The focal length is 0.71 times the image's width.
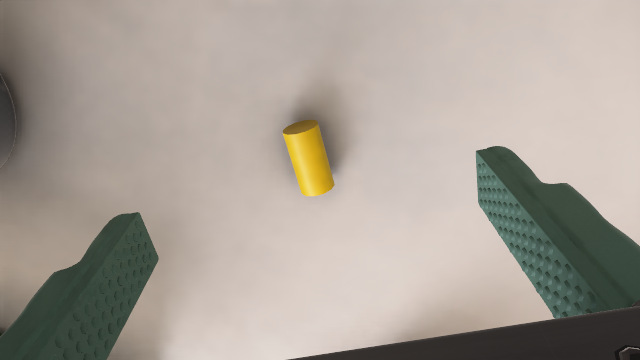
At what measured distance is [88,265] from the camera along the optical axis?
4.92 inches

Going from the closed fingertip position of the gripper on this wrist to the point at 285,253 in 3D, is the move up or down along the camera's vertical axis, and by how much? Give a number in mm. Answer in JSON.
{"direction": "down", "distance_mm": 29}

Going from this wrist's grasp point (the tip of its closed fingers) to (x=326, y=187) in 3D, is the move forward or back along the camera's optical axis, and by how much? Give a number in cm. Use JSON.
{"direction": "forward", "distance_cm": 4.9}

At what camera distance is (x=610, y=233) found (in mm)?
95

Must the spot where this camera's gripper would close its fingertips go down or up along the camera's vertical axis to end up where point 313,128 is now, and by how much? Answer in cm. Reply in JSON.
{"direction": "up", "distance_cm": 3.1}

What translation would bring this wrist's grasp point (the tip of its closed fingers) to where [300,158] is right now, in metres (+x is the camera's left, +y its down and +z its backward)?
(0.005, -0.018, -0.042)

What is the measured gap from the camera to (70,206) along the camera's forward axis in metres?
0.221

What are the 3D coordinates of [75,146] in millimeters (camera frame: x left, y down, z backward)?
(111, -15, -207)

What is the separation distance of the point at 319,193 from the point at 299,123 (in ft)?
0.105

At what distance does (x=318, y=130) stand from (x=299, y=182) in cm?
2.5

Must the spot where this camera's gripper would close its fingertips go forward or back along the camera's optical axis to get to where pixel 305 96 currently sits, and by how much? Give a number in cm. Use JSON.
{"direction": "forward", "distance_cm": 4.6}

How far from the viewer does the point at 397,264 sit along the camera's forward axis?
237 millimetres

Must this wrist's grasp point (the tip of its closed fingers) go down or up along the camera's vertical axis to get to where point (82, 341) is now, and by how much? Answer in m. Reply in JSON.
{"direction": "down", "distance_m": 0.030}

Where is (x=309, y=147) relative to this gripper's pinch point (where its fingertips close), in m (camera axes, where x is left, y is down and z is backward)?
(0.001, -0.023, -0.039)

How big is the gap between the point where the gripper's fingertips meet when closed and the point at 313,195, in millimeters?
49

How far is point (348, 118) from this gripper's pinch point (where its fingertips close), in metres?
0.064

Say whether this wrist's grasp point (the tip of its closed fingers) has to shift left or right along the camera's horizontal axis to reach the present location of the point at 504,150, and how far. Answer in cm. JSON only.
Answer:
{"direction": "right", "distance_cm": 6.0}

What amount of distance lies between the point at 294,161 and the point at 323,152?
0.043ft

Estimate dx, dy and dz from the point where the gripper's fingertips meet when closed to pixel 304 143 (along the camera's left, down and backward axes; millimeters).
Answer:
(3, -24, -38)

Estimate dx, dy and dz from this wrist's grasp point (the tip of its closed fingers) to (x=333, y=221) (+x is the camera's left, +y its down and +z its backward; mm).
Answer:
(-10, 11, -73)
